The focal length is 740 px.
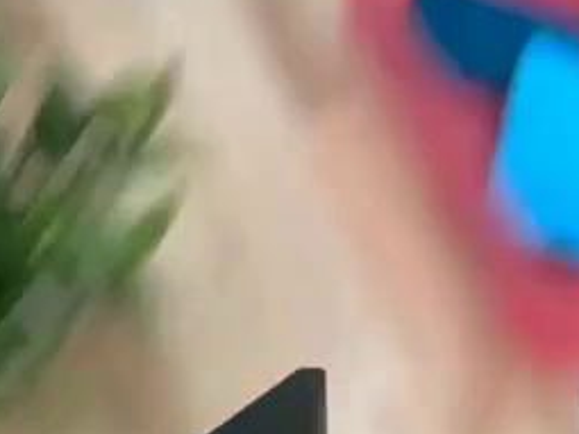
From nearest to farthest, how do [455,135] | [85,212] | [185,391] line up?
[85,212] < [185,391] < [455,135]

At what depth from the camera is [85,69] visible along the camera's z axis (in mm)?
396

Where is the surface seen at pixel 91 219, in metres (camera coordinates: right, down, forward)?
(-0.069, 0.001, 0.274)

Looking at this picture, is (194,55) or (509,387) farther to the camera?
(194,55)

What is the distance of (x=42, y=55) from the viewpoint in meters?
0.398

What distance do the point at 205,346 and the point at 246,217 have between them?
6.7 cm

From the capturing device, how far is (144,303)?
13.26 inches

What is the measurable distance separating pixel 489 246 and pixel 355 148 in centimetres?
8.5

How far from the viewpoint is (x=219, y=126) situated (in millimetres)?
384

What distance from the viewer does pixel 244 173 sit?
1.216ft

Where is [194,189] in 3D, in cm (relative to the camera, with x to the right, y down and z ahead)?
(-4.4, -1.2, 36.5)

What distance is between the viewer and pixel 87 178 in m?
0.271

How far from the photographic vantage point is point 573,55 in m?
0.385

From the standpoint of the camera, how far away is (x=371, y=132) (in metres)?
0.385

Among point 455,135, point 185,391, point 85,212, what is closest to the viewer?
point 85,212

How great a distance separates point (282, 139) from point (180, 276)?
8.9 cm

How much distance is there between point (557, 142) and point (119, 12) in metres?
0.239

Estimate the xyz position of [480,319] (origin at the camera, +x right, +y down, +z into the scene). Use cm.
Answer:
(9.0, 4.8, 33.7)

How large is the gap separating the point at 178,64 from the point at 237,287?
5.09 inches

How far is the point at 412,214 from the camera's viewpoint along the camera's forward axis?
1.193 feet

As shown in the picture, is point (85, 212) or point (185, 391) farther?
point (185, 391)

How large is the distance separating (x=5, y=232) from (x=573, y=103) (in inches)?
10.59

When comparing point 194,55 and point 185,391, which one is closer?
point 185,391
